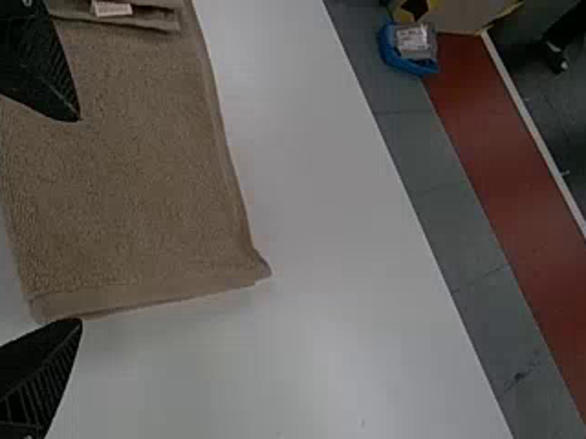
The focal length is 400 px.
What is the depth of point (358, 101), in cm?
43.5
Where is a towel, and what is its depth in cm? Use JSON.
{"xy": [123, 202], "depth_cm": 27.2}
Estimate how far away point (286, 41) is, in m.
0.42
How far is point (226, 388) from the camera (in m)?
0.27
